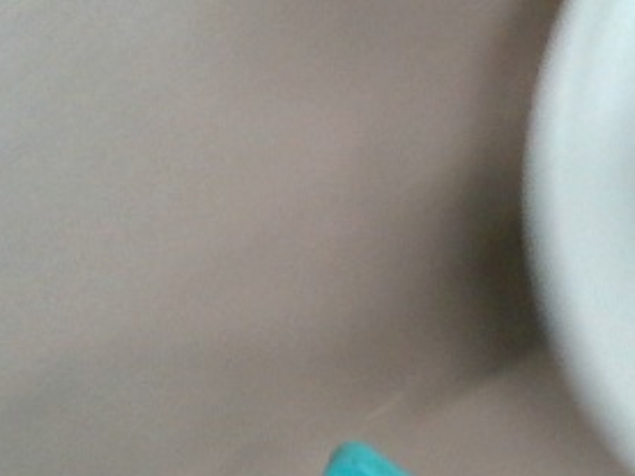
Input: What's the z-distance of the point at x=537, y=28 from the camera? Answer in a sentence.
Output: The photo places the point at x=537, y=28 at a depth of 7.6 inches.
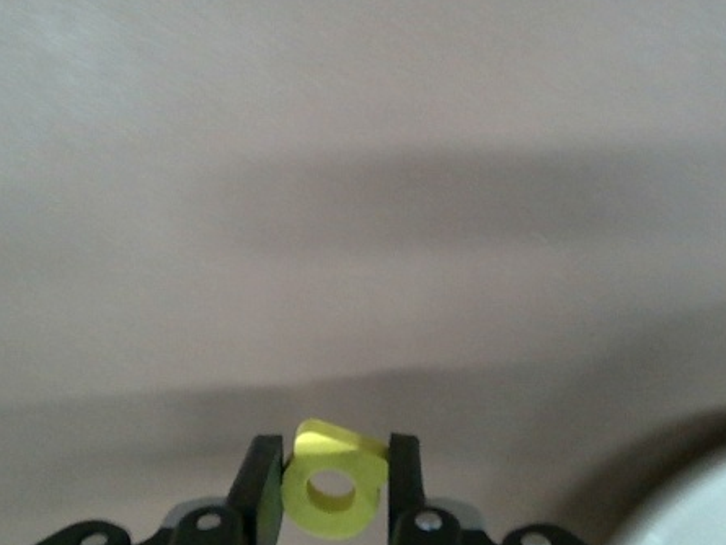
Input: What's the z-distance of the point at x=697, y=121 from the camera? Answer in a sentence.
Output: The photo places the point at x=697, y=121 at a depth of 7.8 inches.
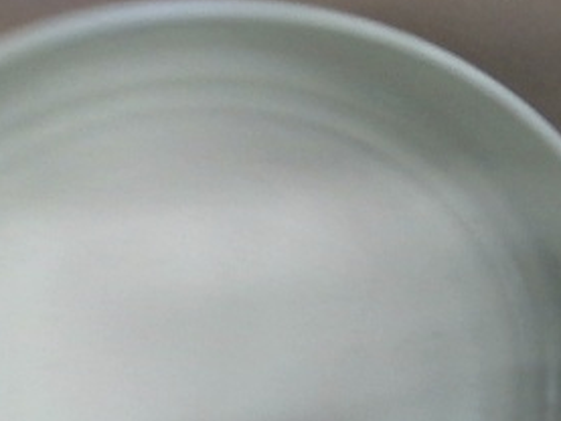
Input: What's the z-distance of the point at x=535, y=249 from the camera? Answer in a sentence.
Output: The photo places the point at x=535, y=249 at a depth of 6.5 inches.
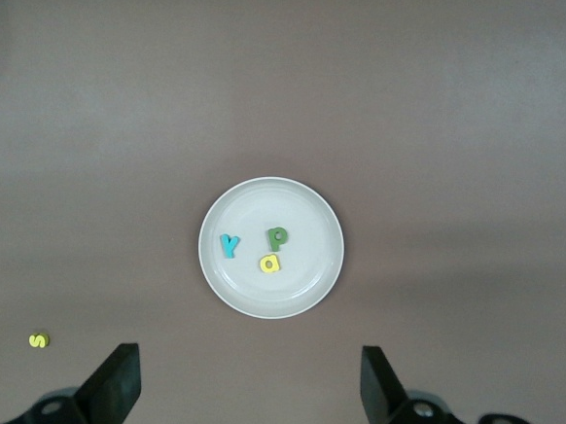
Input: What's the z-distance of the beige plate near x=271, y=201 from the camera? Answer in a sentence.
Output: The photo places the beige plate near x=271, y=201 at a depth of 20.5 inches.
